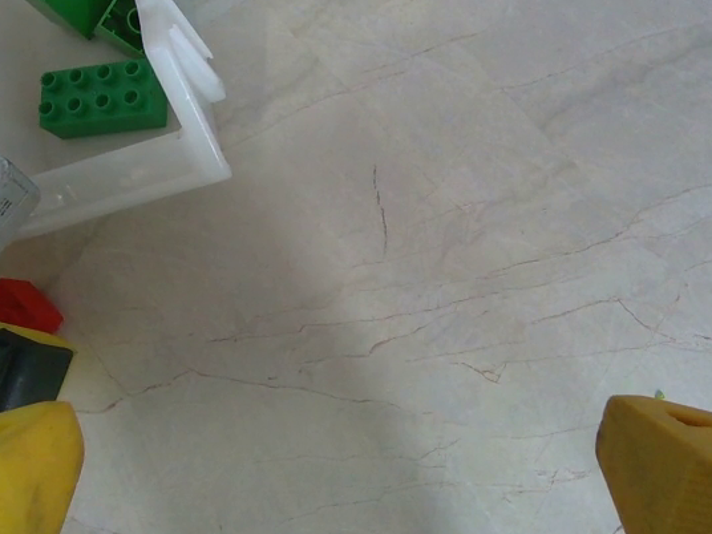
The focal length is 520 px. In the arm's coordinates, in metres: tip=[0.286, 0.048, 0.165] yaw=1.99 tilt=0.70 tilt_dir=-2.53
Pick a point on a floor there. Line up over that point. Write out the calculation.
Floor there: pixel (482, 226)
Spot straight below the gripper: (391, 380)
Offset right in the picture ≈ 0.045 m
Offset up in the picture ≈ 0.070 m
Picture right, in the arm's axes = (cos(yaw), sin(yaw)) = (cos(1.99), sin(1.99)) = (-0.407, 0.913)
Picture up, in the arm's axes = (-sin(yaw), cos(yaw)) = (-0.913, -0.407)
Move = offset right × picture right + offset up × picture up = 0.045 × (-0.407, 0.913) + 0.070 × (-0.913, -0.407) = (-0.082, 0.013) m
Target = tip + move = (0.286, 0.048) + (-0.082, 0.013) = (0.204, 0.061) m
Distance to move = √((-0.082)² + 0.013²) = 0.083 m
Lined up before the move (within 0.02 m)? 0.083 ≥ 0.02, so no
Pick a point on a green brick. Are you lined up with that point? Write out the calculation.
Green brick: pixel (118, 27)
Spot straight below the gripper: (391, 380)
Offset right in the picture ≈ -0.137 m
Offset up in the picture ≈ 0.185 m
Picture right, in the arm's axes = (cos(yaw), sin(yaw)) = (cos(1.99), sin(1.99)) = (-0.407, 0.913)
Picture up, in the arm's axes = (-sin(yaw), cos(yaw)) = (-0.913, -0.407)
Move = offset right × picture right + offset up × picture up = -0.137 × (-0.407, 0.913) + 0.185 × (-0.913, -0.407) = (-0.113, -0.200) m
Target = tip + move = (0.286, 0.048) + (-0.113, -0.200) = (0.173, -0.152) m
Distance to move = √((-0.113)² + (-0.200)²) = 0.230 m
Lined up (within 0.02 m)? 0.230 ≥ 0.02, so no
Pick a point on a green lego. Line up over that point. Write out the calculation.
Green lego: pixel (106, 97)
Spot straight below the gripper: (391, 380)
Offset right in the picture ≈ -0.140 m
Offset up in the picture ≈ 0.143 m
Picture right, in the arm's axes = (cos(yaw), sin(yaw)) = (cos(1.99), sin(1.99)) = (-0.407, 0.913)
Picture up, in the arm's axes = (-sin(yaw), cos(yaw)) = (-0.913, -0.407)
Move = offset right × picture right + offset up × picture up = -0.140 × (-0.407, 0.913) + 0.143 × (-0.913, -0.407) = (-0.074, -0.186) m
Target = tip + move = (0.286, 0.048) + (-0.074, -0.186) = (0.212, -0.138) m
Distance to move = √((-0.074)² + (-0.186)²) = 0.200 m
Lined up before the move (within 0.02 m)? 0.200 ≥ 0.02, so no
